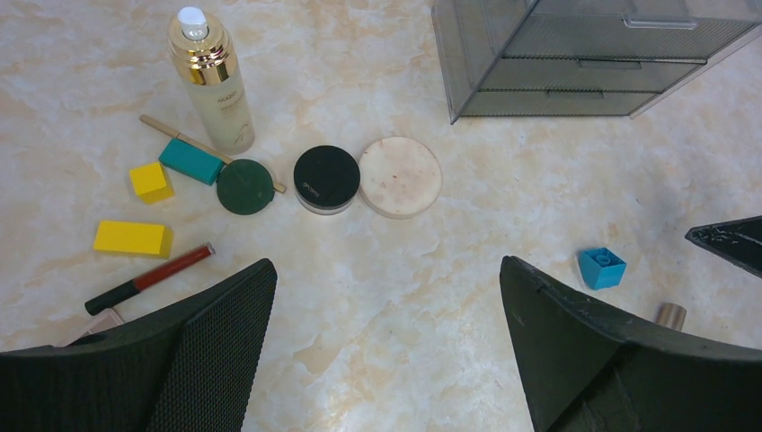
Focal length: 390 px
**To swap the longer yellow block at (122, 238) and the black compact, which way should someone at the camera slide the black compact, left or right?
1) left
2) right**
1

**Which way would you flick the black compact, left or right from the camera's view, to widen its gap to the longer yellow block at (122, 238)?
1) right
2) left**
1

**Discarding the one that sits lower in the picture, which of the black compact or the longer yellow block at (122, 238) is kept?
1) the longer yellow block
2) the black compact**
2

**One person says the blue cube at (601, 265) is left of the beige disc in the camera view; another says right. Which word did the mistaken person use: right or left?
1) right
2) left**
2

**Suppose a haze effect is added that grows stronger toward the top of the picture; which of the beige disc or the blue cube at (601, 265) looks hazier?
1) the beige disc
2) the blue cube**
1

